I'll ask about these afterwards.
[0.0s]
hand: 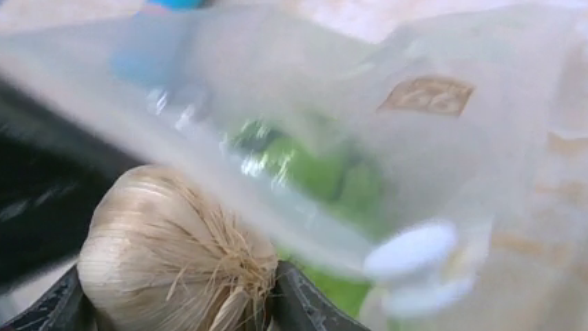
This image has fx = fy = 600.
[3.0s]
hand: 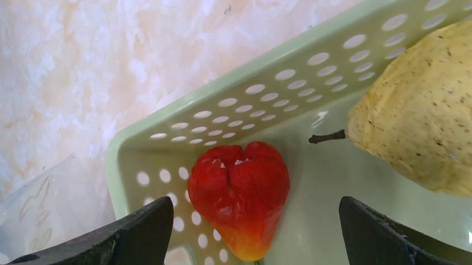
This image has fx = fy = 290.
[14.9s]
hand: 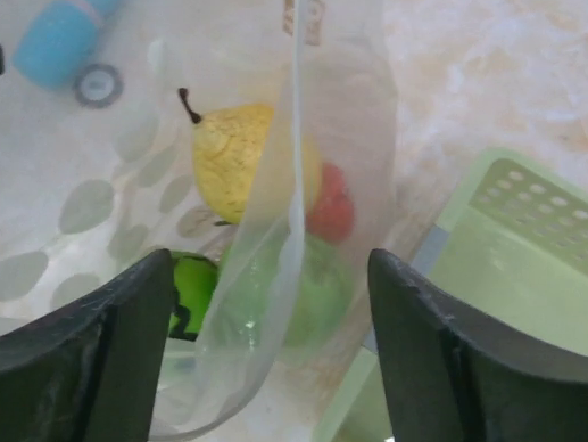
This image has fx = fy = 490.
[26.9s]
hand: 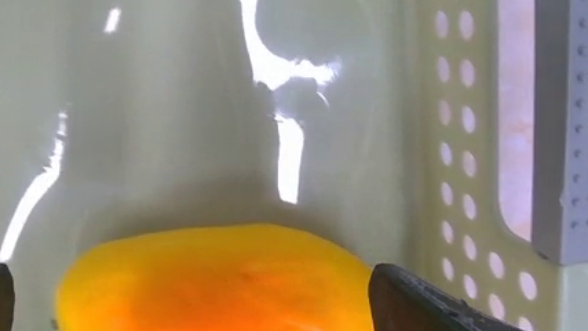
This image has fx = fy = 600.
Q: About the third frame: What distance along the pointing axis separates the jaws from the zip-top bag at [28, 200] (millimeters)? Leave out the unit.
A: 156
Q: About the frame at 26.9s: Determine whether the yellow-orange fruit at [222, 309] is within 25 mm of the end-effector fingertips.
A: No
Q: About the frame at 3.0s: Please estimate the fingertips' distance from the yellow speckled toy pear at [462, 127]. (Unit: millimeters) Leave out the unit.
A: 94
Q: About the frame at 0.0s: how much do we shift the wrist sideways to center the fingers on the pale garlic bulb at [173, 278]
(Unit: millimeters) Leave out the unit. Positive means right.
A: -3
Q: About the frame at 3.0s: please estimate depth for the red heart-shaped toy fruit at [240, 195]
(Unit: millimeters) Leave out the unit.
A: 150
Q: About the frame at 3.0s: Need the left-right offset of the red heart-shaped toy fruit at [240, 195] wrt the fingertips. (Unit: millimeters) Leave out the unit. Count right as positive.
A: -8
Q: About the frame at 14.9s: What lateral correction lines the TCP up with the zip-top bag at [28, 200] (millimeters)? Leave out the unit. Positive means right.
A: -190
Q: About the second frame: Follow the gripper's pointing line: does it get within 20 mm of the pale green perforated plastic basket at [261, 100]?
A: No
